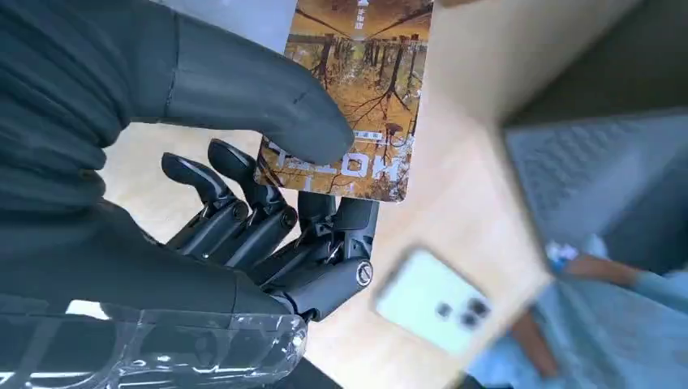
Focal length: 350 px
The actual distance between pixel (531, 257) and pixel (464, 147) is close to 18.6 centimeters.
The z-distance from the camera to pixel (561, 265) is 44.9 centimeters.
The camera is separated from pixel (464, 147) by 33.5 centimeters.
